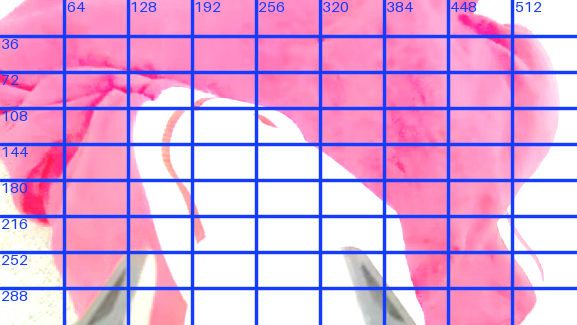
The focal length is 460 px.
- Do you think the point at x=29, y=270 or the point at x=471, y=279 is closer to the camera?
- the point at x=29, y=270
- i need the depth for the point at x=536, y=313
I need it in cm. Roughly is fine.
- about 24 cm
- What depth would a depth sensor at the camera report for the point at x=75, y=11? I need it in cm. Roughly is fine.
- about 15 cm
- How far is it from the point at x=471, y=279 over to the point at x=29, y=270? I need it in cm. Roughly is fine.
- about 18 cm
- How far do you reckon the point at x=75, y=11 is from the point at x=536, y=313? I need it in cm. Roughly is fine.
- about 26 cm
